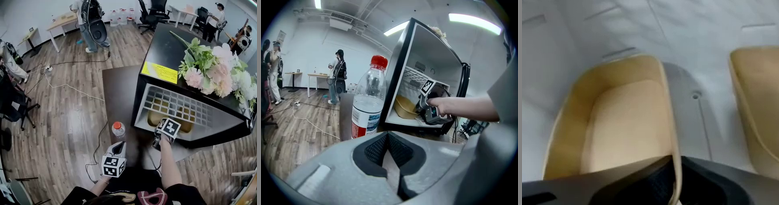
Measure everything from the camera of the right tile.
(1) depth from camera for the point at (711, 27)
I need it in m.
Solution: 0.146 m.
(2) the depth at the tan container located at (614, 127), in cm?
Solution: 15.7 cm.
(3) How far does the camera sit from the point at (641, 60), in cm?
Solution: 15.6 cm.
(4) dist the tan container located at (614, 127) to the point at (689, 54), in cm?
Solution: 14.0 cm.
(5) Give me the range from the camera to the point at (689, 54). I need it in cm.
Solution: 17.7 cm.
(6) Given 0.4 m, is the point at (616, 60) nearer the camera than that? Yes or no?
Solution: Yes.
